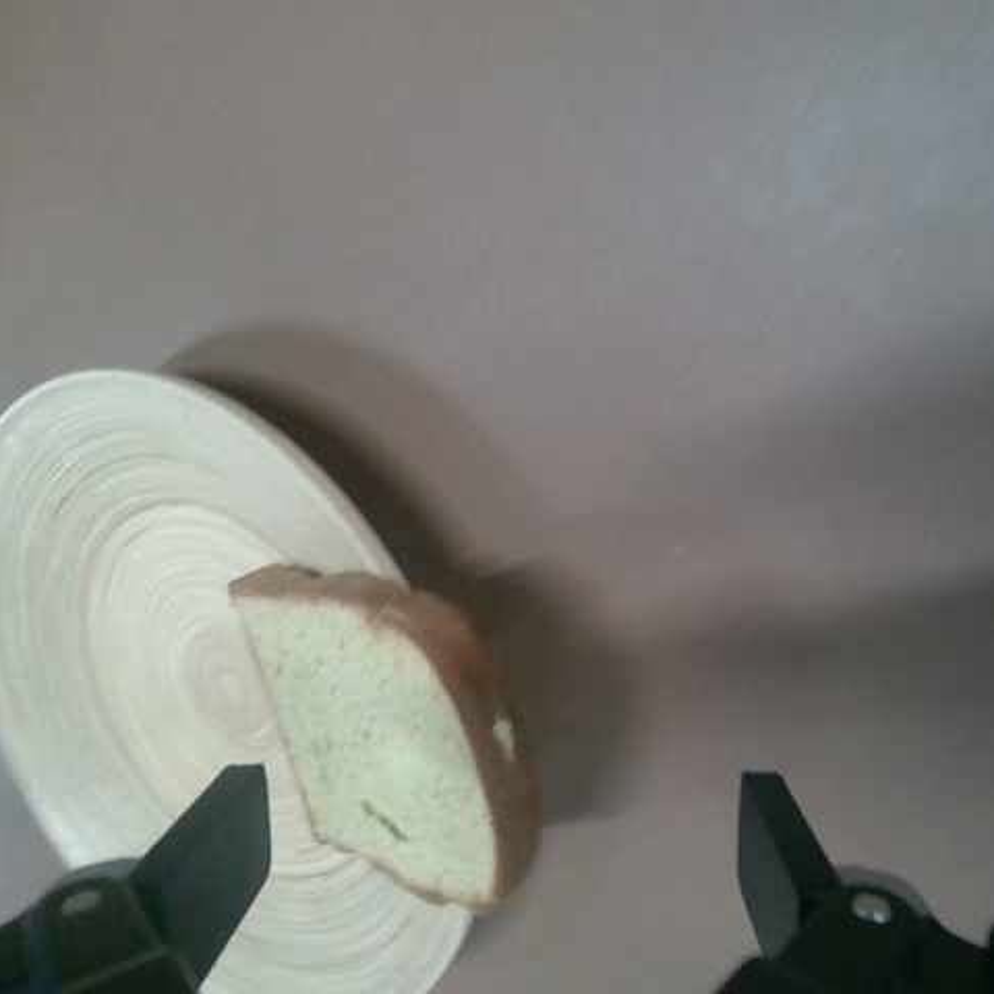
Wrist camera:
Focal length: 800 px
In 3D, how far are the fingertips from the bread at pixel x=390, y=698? About 9.5 centimeters.
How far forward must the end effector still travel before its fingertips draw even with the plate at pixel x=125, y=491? About 19.0 centimeters.
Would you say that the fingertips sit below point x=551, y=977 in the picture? No.
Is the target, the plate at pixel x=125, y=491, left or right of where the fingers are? Hmm, left.
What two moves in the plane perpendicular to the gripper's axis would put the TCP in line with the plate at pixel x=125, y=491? Go 17.8 centimeters left and 4.2 centimeters up.
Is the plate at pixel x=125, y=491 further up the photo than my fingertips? Yes.
